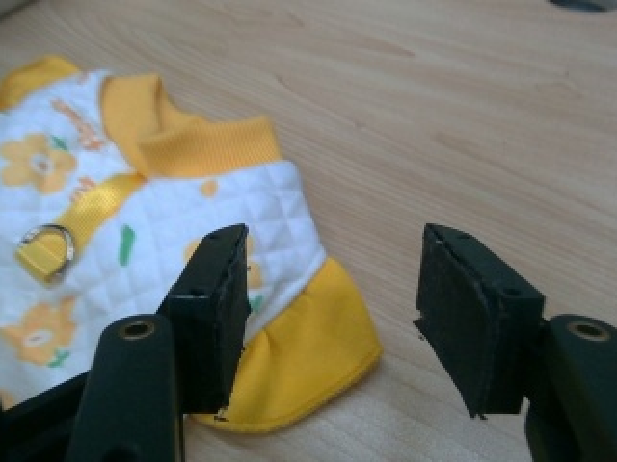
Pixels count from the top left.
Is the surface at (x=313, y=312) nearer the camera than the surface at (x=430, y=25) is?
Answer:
Yes
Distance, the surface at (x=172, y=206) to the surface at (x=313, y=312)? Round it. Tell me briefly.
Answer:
It's about 6 cm.
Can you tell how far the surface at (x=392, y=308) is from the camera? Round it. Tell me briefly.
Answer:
Looks like 15 cm.
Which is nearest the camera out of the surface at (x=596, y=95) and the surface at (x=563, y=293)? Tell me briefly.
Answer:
The surface at (x=563, y=293) is closest.
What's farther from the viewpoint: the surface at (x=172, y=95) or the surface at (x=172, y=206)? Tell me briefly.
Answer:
The surface at (x=172, y=95) is further.
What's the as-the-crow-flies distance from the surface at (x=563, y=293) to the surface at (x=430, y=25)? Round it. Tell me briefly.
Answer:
Straight line: 17 cm.
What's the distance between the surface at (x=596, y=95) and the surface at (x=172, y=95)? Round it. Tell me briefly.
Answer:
Approximately 21 cm.
